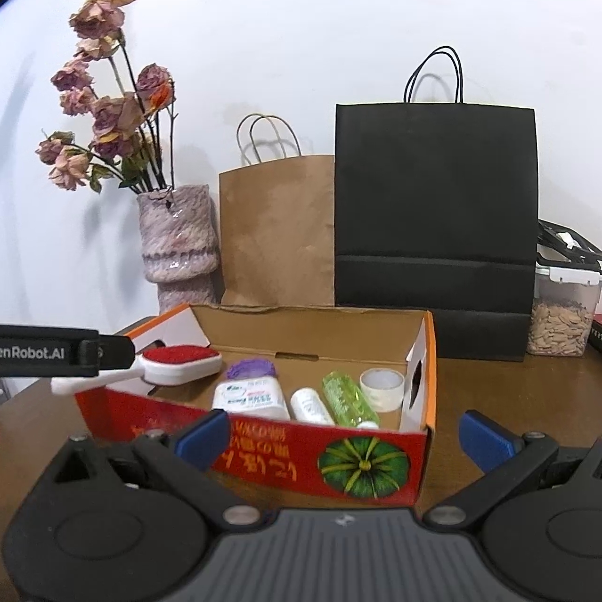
<question>In the robot's view, is the tape roll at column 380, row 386 wider than 2 cm? Reply YES or NO.</question>
<answer>YES</answer>
<question>Someone wants to drag the tape roll to the white container at column 260, row 396. Do they drag it right or left in the picture?</question>
<answer>left</answer>
<question>From the white container at column 260, row 396 to the small white bottle at column 307, row 405: what is the 3D move in camera-relative left/right, up/down and forward/back?</question>
<answer>right: 3.8 cm, down: 0.9 cm and forward: 1.2 cm</answer>
